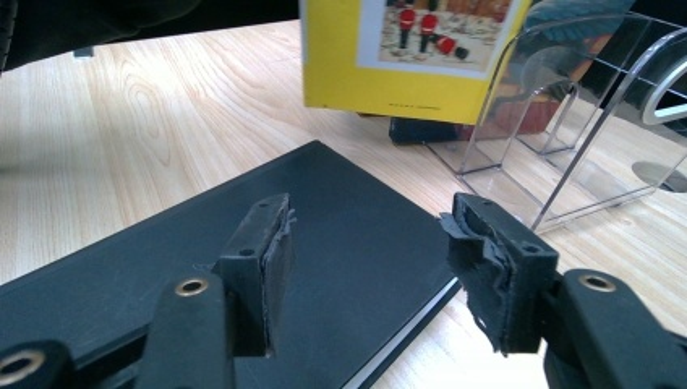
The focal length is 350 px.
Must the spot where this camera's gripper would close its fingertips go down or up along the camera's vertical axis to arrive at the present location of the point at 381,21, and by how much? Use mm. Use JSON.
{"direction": "up", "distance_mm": 126}

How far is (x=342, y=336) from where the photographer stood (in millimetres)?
158

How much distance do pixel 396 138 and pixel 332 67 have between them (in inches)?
3.84

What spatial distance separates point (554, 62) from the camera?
27.6 cm

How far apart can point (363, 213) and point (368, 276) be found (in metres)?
0.04

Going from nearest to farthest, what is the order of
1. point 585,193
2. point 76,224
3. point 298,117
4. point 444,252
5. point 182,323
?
1. point 182,323
2. point 444,252
3. point 76,224
4. point 585,193
5. point 298,117

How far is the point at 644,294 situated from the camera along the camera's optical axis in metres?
0.23

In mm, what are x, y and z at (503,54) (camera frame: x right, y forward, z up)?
(113, 247, 99)

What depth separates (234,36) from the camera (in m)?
0.53

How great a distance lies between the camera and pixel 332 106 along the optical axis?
289 mm

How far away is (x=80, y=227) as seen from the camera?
0.799 feet

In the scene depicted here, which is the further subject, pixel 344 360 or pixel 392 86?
pixel 392 86

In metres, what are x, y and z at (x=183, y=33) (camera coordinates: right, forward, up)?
(-0.258, 0.568, 0.262)

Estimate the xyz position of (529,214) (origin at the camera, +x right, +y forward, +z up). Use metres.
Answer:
(0.148, 0.279, -0.016)

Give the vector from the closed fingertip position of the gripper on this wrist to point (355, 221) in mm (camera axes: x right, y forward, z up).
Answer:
(-1, 99, -9)

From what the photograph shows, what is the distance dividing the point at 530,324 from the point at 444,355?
136 mm

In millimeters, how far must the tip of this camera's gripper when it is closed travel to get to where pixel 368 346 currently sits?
75

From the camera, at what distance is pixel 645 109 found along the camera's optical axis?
202 mm

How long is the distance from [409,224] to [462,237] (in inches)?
4.75

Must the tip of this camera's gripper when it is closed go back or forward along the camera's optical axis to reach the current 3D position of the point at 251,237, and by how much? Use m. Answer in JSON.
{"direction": "back", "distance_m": 0.036}

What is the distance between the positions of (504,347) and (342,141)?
280mm

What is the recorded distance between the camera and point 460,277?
0.10 meters

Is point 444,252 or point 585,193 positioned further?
point 585,193

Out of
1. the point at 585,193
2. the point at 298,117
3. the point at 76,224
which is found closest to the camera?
the point at 76,224

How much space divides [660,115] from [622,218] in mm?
102

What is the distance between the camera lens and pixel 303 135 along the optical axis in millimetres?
344

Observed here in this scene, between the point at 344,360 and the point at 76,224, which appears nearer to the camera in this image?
the point at 344,360
